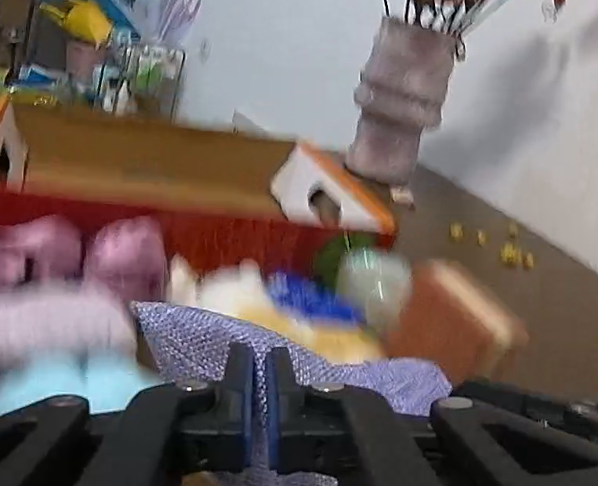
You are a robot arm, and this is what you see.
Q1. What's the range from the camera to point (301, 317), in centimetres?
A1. 36.0 cm

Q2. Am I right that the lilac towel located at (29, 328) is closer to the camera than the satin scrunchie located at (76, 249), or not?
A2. yep

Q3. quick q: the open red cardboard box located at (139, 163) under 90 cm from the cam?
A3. yep

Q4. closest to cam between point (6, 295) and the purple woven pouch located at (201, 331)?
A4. the purple woven pouch located at (201, 331)

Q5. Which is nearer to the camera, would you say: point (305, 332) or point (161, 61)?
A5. point (305, 332)

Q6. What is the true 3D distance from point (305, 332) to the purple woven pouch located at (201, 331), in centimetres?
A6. 15.9 cm

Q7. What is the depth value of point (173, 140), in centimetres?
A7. 59.1 cm

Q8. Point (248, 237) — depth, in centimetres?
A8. 42.3 cm

